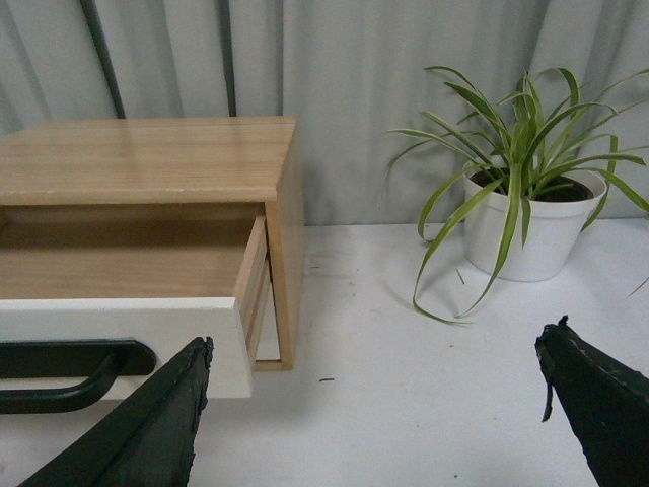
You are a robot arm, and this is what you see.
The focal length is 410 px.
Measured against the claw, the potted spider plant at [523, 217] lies right.
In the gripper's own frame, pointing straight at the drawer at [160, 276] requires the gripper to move down.
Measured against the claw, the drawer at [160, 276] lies left.
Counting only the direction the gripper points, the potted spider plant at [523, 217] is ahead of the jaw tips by 13.7 in.
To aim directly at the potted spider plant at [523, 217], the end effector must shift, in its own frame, down.
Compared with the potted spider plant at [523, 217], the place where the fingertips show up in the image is lower.
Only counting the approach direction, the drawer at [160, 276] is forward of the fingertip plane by 9.0 in.
